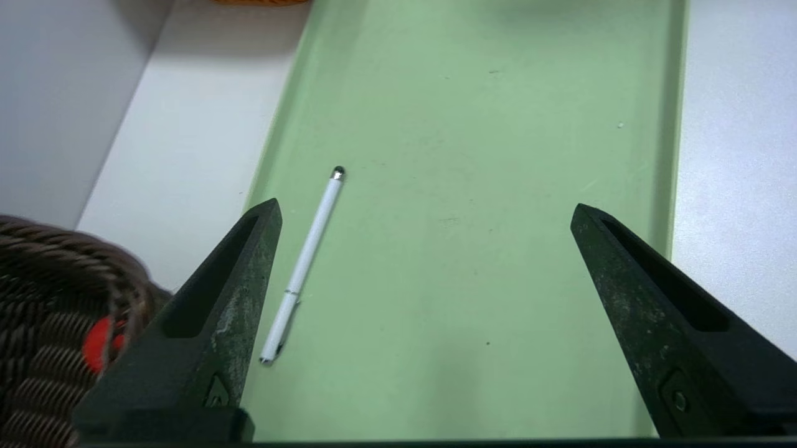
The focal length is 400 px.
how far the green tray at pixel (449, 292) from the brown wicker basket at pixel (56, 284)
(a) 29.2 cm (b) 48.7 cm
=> a
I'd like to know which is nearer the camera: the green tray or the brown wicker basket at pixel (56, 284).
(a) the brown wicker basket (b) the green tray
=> b
